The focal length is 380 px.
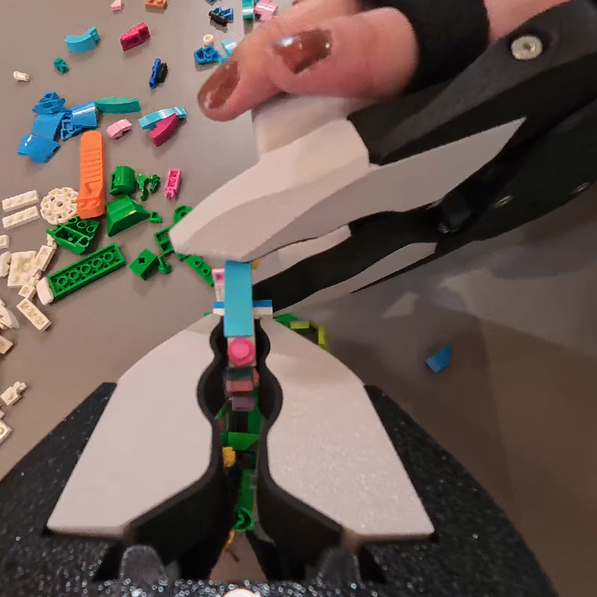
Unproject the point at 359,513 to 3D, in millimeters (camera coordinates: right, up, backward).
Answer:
(10, -37, -64)

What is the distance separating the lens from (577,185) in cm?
16.2

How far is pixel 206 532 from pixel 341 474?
2.9 cm

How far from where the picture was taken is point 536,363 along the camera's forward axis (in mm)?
223

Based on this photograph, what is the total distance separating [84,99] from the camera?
28.8cm

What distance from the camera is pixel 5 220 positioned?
0.236 metres

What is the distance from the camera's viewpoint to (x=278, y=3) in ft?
1.099

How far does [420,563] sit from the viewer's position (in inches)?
2.28

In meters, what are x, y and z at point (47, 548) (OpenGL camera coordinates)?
(-0.039, -0.039, -0.049)

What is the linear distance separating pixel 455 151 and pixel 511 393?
15.4 centimetres

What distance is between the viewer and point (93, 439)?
7.0 cm

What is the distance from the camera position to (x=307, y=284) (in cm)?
16.6

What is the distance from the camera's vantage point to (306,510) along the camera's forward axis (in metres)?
0.063

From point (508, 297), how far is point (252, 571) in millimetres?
200

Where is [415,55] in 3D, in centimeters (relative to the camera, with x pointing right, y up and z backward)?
(2.5, 5.6, -10.6)

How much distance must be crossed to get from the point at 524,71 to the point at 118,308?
0.207 metres

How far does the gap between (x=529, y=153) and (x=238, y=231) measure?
8.2cm
